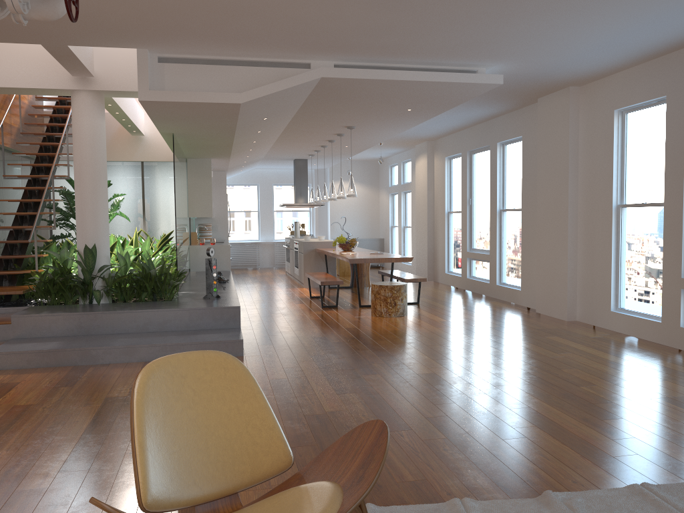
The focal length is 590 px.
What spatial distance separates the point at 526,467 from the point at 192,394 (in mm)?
1713

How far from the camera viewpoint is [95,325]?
5.63 meters

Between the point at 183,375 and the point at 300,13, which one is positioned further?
the point at 300,13

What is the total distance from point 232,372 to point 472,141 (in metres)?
8.21

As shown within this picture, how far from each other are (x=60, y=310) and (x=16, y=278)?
1296 mm

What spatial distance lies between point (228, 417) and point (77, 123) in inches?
197

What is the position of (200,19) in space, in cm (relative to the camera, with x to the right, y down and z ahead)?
(-105, -175, 438)

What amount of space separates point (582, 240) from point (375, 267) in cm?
840

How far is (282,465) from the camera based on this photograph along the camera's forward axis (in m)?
2.09

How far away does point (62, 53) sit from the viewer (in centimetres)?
520

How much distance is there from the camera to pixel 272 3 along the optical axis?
406 cm

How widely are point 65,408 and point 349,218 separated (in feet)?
38.1

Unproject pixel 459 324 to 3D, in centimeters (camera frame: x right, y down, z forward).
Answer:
(134, 78, 677)

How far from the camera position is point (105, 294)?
6.29m

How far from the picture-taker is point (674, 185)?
213 inches

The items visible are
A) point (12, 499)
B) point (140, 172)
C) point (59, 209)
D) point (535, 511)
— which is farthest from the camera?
point (140, 172)

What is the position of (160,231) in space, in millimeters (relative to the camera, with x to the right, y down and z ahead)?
(-3213, -444, 10494)

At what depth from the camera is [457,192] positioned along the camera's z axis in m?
10.6

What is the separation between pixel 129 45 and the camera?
499cm

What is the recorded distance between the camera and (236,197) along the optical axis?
1522 cm

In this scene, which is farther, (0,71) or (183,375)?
(0,71)

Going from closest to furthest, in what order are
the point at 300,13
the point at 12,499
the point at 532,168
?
the point at 12,499 < the point at 300,13 < the point at 532,168

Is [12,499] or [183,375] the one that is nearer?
[183,375]
